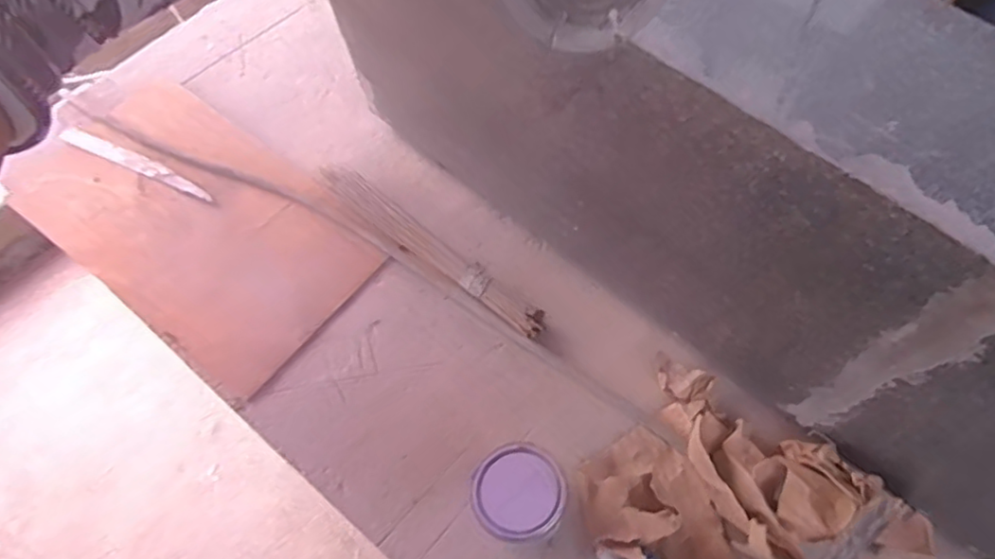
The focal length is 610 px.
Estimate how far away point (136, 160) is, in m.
0.899
